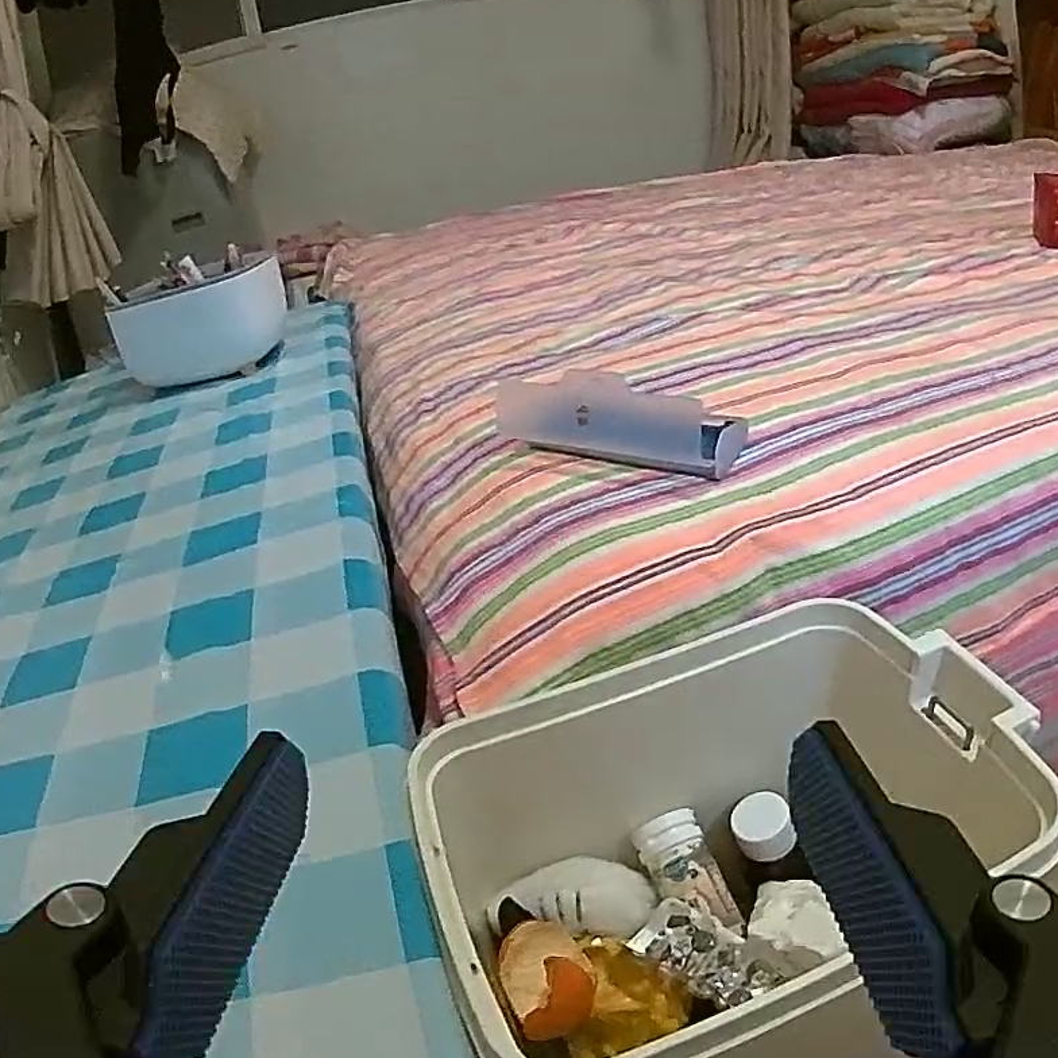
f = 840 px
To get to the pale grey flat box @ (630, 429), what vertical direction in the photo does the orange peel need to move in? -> Up.
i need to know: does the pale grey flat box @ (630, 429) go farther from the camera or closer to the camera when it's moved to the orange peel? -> Closer.
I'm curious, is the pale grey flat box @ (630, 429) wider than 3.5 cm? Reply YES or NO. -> YES.
